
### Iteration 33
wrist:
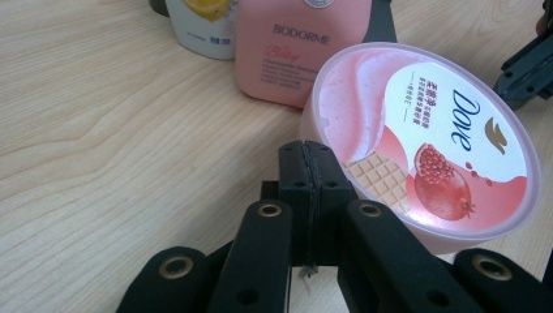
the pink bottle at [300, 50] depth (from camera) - 6.0 inches

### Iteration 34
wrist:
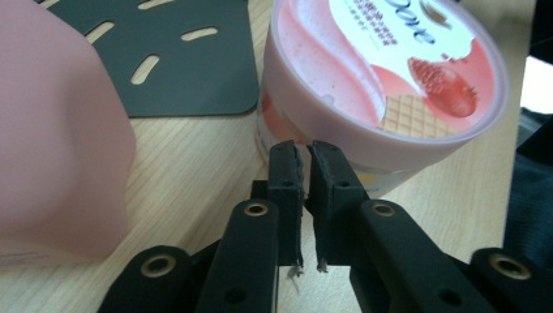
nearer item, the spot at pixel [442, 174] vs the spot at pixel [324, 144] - The spot at pixel [324, 144]
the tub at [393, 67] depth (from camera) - 4.0 inches

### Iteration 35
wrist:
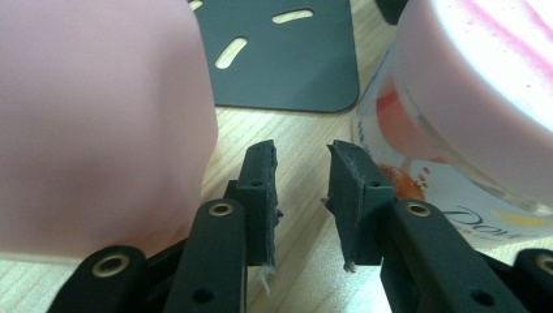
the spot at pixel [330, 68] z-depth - 5.9 inches
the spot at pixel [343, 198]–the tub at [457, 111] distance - 1.5 inches

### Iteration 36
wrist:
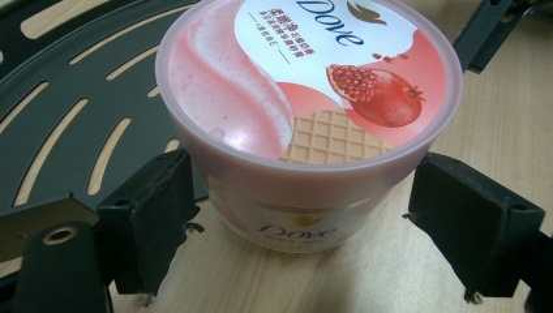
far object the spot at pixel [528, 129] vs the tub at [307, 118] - The spot at pixel [528, 129]
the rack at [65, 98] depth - 7.9 inches
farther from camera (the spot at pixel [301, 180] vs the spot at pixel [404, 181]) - The spot at pixel [404, 181]

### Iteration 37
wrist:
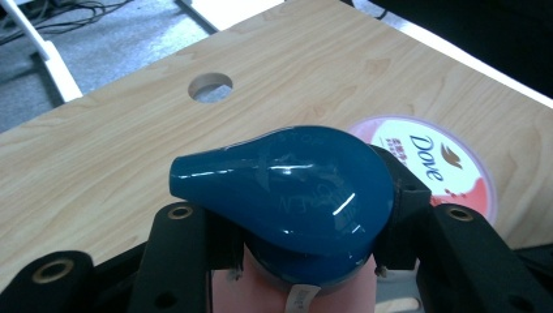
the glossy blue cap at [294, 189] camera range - 2.9 inches
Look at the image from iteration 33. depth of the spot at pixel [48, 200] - 5.5 inches
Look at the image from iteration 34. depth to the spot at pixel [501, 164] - 7.1 inches
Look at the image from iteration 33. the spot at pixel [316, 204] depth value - 3.1 inches
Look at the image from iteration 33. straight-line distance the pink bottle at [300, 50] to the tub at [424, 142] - 3.3 inches
